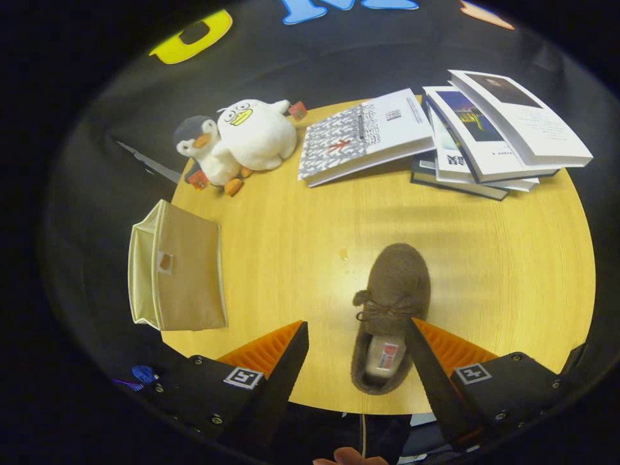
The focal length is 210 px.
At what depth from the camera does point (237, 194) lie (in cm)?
51.2

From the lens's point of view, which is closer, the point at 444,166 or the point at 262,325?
the point at 444,166

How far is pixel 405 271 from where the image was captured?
0.755 ft

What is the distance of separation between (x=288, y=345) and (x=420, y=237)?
0.269m

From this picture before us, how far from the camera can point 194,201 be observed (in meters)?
0.610

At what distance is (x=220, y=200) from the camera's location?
539 millimetres

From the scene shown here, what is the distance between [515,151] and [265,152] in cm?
45.6

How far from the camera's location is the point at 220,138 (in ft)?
1.327

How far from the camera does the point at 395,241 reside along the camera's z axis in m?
0.310

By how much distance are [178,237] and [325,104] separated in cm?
58.1

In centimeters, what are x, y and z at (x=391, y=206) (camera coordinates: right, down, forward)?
(13.2, -5.0, 33.0)

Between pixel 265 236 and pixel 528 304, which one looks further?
pixel 265 236

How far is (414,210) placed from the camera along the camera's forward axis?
1.014ft

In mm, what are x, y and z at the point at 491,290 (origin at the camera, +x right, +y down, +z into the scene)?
(262, 100, 215)

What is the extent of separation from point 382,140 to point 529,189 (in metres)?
0.258

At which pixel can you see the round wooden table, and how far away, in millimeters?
[504, 271], 212 millimeters

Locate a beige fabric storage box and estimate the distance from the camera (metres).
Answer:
(185, 274), 0.353 metres

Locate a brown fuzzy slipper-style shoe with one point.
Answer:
(391, 310)

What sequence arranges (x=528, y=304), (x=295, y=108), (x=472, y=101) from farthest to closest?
(x=295, y=108), (x=472, y=101), (x=528, y=304)

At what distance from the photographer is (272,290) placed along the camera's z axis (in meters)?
0.384
